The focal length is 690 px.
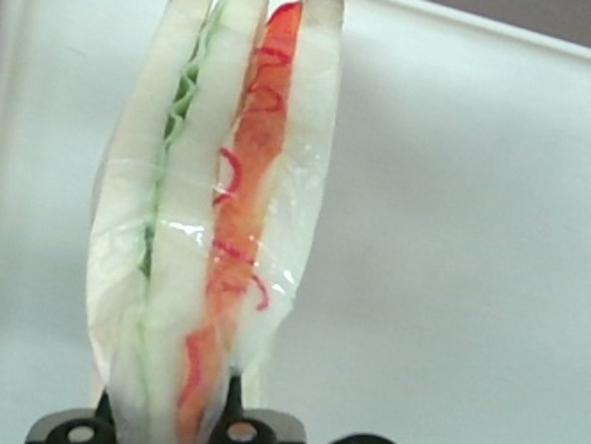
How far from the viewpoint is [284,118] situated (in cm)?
14.2

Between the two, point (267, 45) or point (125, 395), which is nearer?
point (125, 395)

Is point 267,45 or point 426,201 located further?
point 426,201

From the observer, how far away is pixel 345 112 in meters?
0.258

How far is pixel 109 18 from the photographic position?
24.1cm

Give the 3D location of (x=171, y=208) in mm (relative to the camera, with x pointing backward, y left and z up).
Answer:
(-130, 24, 3)

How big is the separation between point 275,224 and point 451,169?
14.9 centimetres

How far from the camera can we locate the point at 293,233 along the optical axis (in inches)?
5.36

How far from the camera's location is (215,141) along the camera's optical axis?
0.138m

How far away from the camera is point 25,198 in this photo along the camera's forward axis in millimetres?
265

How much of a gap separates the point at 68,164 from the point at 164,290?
0.153m

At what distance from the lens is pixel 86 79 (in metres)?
0.249

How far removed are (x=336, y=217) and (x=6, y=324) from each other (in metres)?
0.145

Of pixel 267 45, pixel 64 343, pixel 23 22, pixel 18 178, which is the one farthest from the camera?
pixel 64 343

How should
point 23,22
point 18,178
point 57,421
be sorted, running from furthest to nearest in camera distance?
1. point 18,178
2. point 23,22
3. point 57,421

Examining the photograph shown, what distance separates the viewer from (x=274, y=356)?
294 millimetres

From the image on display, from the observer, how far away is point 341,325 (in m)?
0.291

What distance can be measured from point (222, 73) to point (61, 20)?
4.89 inches

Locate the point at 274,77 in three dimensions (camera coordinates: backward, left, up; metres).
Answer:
(-0.147, 0.005, 0.031)

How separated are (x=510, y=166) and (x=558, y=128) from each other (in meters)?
0.022

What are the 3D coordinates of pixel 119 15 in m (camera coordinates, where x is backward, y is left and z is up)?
(-0.241, 0.064, 0.076)

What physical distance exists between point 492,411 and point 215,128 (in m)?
0.220
